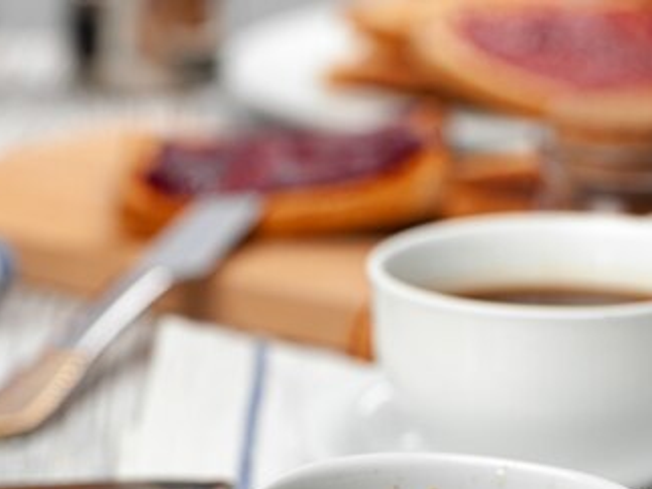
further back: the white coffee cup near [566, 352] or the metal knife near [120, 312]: the metal knife
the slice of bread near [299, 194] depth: 94.3 cm
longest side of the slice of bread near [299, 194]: 10.2 cm
